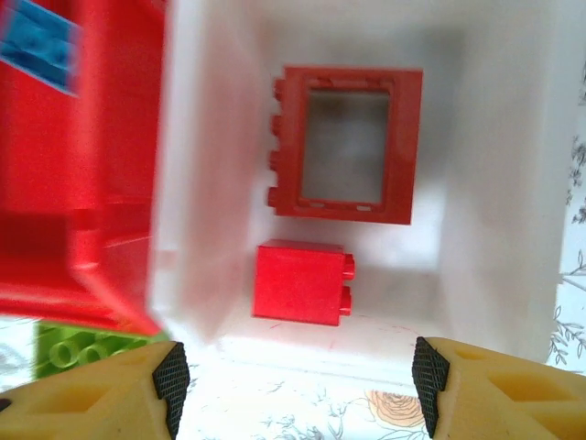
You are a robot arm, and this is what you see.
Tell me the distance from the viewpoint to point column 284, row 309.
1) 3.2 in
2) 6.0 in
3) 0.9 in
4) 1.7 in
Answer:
2
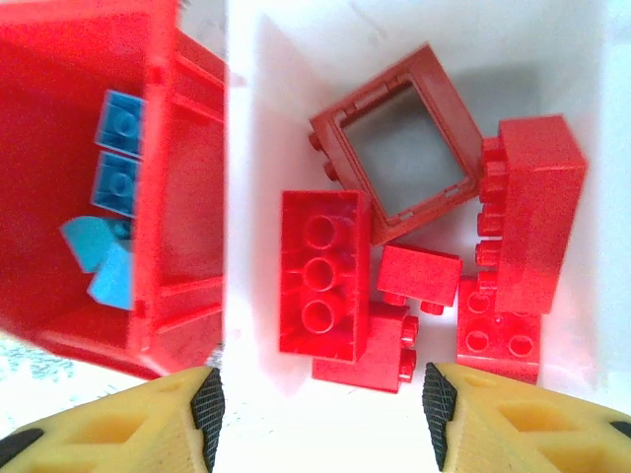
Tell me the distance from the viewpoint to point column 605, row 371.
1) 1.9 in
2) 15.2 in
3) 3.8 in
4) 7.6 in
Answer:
3
